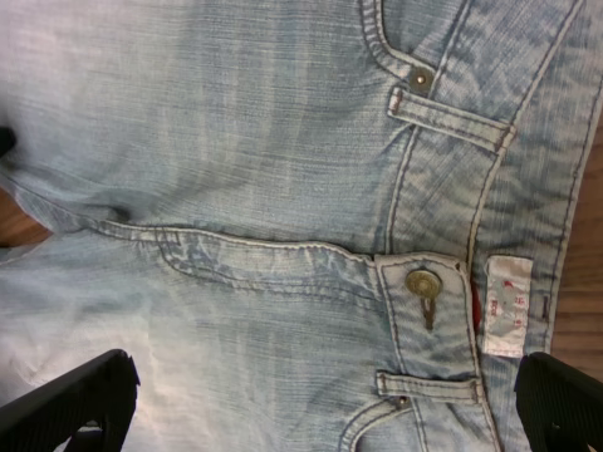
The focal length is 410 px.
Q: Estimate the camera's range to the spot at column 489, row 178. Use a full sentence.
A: The range from the camera to the spot at column 489, row 178 is 7.1 inches.
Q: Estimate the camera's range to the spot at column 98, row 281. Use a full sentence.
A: The range from the camera to the spot at column 98, row 281 is 12.7 inches.
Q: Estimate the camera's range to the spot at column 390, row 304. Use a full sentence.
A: The range from the camera to the spot at column 390, row 304 is 8.5 inches.
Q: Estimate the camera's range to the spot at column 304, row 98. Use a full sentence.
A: The range from the camera to the spot at column 304, row 98 is 8.3 inches.
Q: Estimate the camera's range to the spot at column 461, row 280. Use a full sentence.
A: The range from the camera to the spot at column 461, row 280 is 7.7 inches.
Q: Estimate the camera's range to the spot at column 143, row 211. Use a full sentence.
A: The range from the camera to the spot at column 143, row 211 is 11.2 inches.
